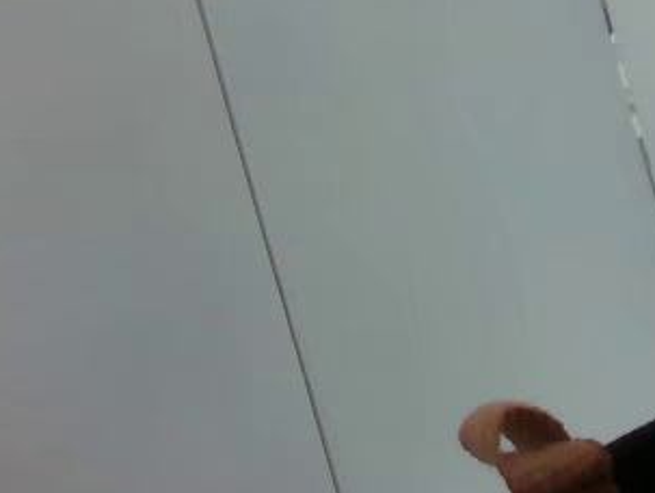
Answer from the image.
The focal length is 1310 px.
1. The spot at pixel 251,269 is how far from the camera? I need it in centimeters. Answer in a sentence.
The distance between the lens and the spot at pixel 251,269 is 63.0 cm.
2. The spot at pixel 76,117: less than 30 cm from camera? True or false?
false
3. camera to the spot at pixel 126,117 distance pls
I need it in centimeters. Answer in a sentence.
The z-distance from the camera to the spot at pixel 126,117 is 57.8 cm.
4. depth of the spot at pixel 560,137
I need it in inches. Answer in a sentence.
Seen from the camera, the spot at pixel 560,137 lies at a depth of 34.7 in.
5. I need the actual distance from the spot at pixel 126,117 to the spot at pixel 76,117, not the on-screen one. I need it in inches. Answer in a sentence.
The straight-line distance between the spot at pixel 126,117 and the spot at pixel 76,117 is 1.1 in.
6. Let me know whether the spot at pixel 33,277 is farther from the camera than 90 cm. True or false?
false
